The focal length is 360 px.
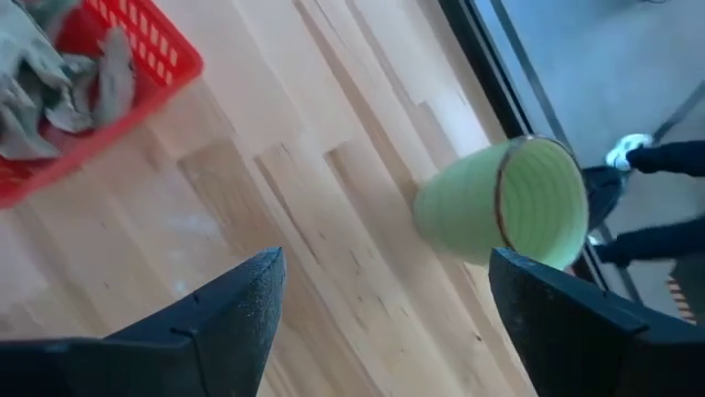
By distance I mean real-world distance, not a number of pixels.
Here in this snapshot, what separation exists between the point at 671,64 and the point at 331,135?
3.155 metres

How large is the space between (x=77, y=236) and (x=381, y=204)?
20.0 centimetres

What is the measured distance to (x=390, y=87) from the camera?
0.306m

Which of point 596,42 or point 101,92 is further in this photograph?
point 596,42

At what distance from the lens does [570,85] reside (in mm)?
1906

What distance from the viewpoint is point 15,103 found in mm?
180

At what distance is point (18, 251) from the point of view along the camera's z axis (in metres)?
0.189

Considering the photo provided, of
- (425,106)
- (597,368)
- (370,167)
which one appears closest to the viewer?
(597,368)

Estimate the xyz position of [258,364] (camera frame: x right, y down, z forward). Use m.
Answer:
(-0.024, 0.040, 0.086)

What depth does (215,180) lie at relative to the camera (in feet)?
0.777

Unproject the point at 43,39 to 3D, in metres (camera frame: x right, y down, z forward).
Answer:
(-0.159, -0.081, 0.179)

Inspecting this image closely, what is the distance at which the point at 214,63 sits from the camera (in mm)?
244

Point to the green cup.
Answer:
[512, 210]

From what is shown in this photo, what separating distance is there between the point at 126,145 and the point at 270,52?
0.117 meters

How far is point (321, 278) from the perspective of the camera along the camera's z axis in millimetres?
262

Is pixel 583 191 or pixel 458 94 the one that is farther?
pixel 458 94

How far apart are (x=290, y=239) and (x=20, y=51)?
0.174 meters

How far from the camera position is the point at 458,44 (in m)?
0.346
